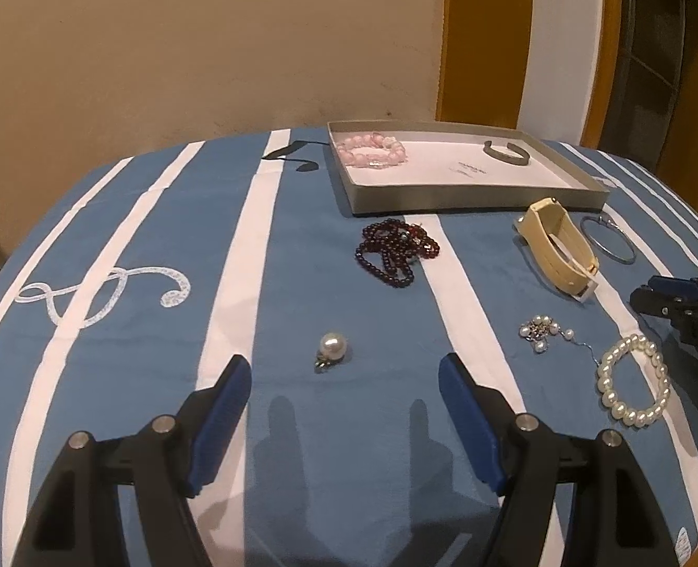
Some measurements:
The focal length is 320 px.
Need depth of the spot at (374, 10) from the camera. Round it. 35 centimeters
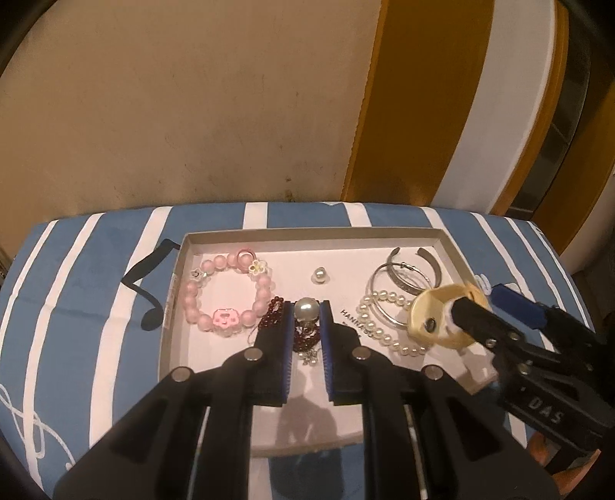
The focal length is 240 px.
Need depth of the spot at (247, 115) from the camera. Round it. 25 centimeters
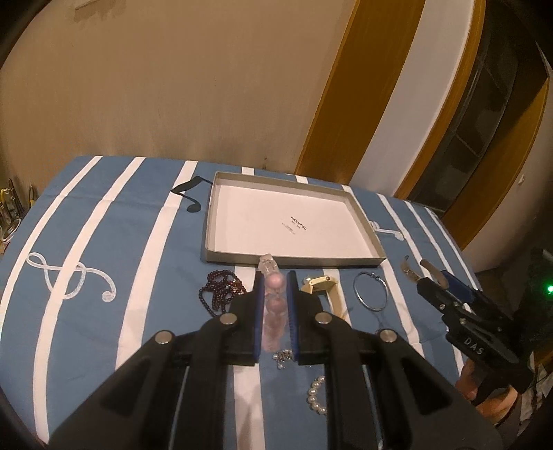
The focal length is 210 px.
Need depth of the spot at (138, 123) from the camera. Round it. 39 centimeters
